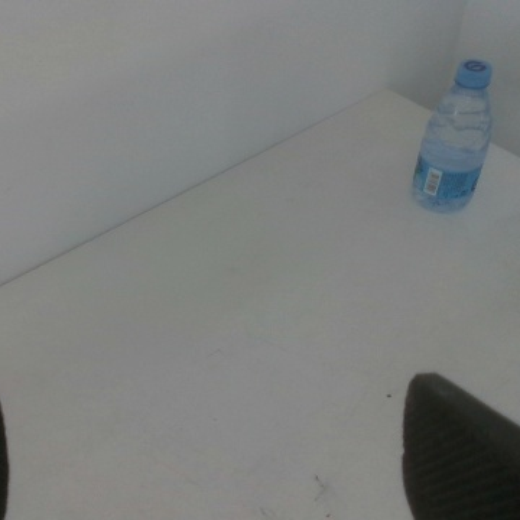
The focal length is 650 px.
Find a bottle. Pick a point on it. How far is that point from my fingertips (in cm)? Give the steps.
Where the fingertips would meet: at (206, 430), depth ≈ 11.9 cm
Bottle: at (452, 137), depth ≈ 64.0 cm
Forward = object depth - fingertip depth = 64.0 - 11.9 = 52.1 cm
Right of the fingertips ≈ 25.7 cm
Down from the fingertips ≈ -15.1 cm
Distance = √(forward² + right² + down²) = √(52.1² + 25.7² + (-15.1)²) = 60.0 cm
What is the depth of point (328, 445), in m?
0.545
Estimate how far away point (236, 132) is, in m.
0.786
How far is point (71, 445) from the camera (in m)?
0.561
